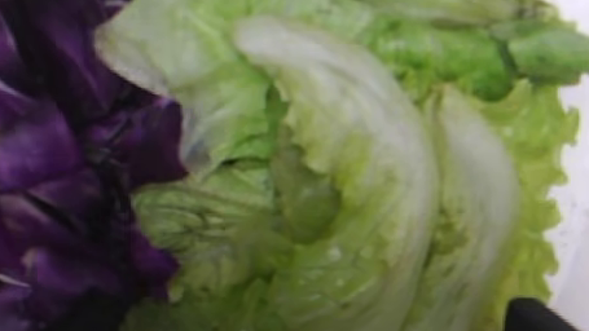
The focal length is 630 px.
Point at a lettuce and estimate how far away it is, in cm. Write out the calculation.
Location: (322, 256)
Opposite edges: (133, 195), (554, 270)
Span in the image = sqrt((554 - 133)^2 + (270 - 195)^2) = 428 px
True span ≈ 9.0 cm
Distance from the camera = focal length * true span / span in the image = 630 * 9.0 / 428 = 13.2 cm
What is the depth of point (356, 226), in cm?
12.2
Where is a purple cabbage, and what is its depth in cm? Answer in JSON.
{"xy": [0, 140], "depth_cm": 13.0}
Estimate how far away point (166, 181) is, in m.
0.13
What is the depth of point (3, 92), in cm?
11.8
